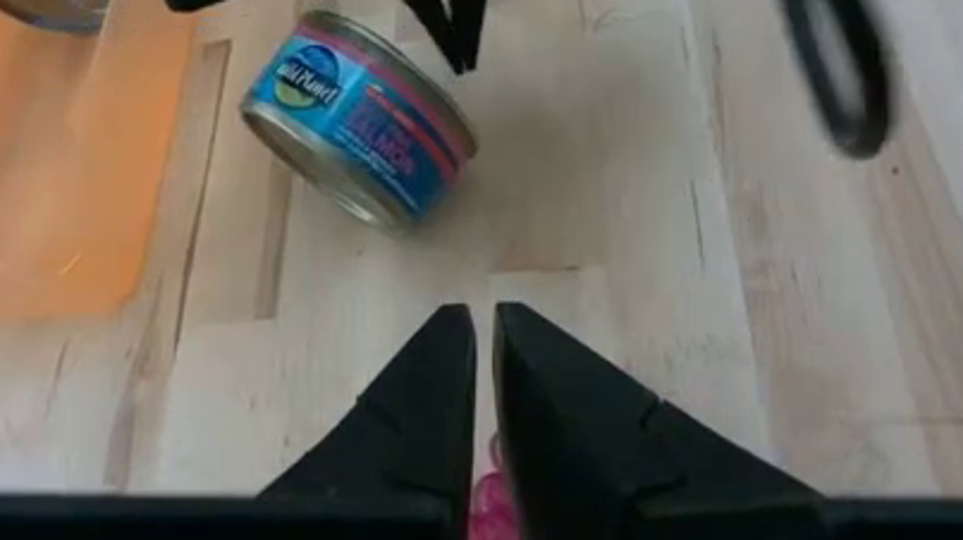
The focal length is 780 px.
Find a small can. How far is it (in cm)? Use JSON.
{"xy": [350, 115], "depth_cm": 25.7}
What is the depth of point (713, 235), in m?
0.282
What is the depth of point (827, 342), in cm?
25.4
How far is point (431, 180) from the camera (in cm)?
27.5
